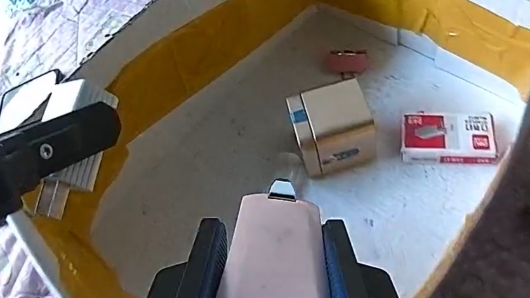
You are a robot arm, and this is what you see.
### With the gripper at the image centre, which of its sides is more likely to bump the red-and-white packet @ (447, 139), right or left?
right

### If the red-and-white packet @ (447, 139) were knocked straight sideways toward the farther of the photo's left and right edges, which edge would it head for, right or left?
left

